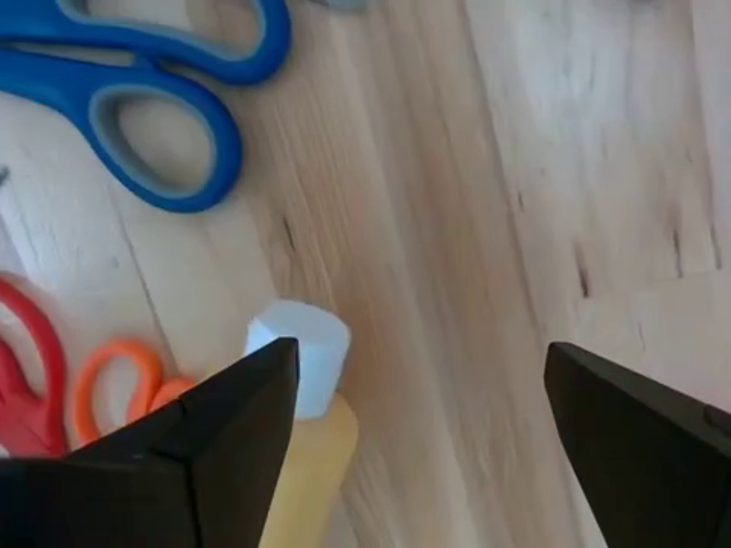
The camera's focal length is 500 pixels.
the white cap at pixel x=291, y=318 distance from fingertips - 4.6 centimetres.
